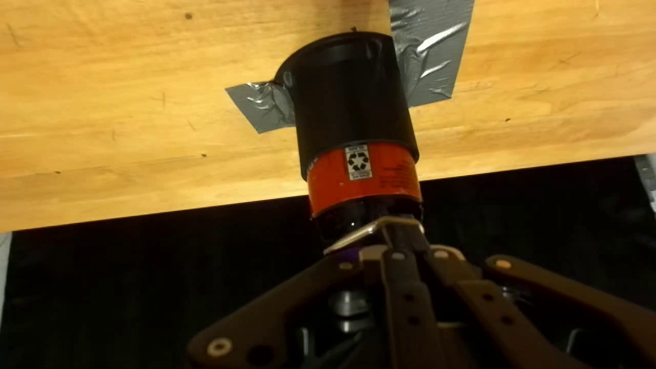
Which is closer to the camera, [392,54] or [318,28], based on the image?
[318,28]

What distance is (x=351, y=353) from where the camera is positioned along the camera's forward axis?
0.088 meters

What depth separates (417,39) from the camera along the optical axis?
242mm

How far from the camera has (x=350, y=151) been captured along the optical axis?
217mm

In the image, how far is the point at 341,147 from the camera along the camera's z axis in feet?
0.719

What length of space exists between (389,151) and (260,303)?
0.141 m

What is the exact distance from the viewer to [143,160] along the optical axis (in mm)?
360

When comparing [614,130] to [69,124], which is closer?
[69,124]

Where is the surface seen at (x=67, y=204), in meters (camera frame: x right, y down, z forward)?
(-0.303, 0.021, 0.436)

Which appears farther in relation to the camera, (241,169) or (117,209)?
(117,209)

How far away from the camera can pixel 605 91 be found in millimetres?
349

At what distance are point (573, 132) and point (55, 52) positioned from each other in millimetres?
485

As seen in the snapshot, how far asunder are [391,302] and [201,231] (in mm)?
797

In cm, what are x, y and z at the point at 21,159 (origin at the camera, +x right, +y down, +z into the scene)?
(-26.8, -2.3, 32.7)

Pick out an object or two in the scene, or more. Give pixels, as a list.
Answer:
- rubber band (353, 237)

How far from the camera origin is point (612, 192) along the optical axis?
35.20 inches

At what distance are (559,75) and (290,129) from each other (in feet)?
0.756

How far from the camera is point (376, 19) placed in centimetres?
22.2
